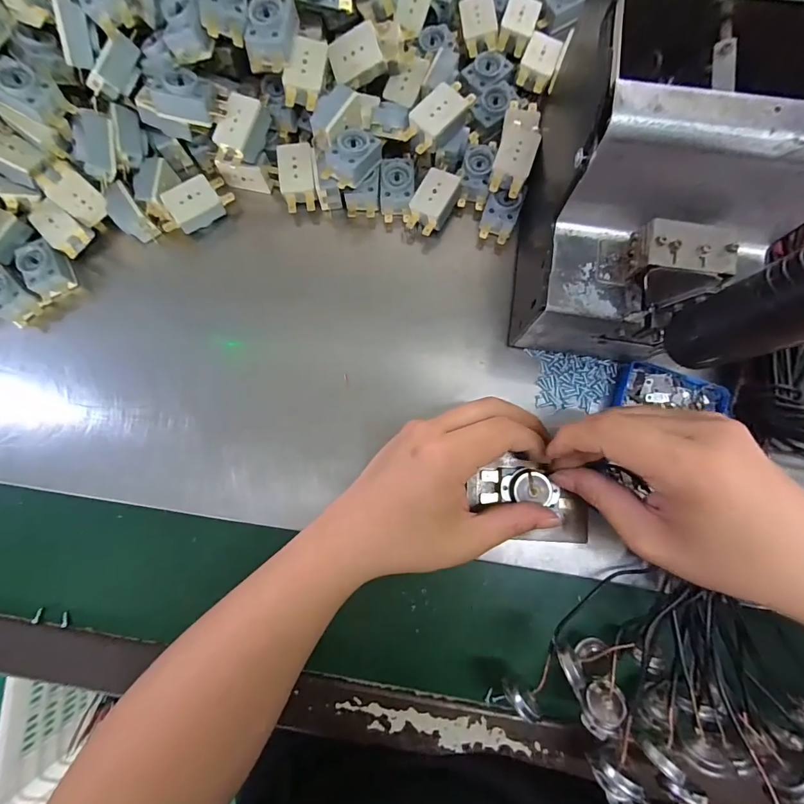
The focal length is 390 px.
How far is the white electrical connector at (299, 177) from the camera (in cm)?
31.2
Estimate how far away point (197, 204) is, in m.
0.301
